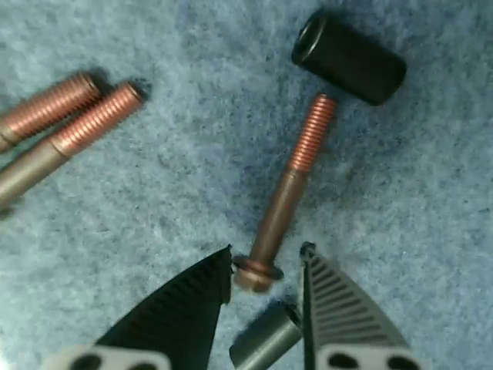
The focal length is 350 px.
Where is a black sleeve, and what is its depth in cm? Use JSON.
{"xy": [350, 55], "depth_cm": 10.4}
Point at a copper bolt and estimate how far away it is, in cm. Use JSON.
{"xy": [286, 203], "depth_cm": 12.5}
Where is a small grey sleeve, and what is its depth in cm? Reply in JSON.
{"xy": [266, 348], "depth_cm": 15.5}
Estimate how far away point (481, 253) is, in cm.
18.1
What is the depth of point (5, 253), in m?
0.125
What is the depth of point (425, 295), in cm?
18.7
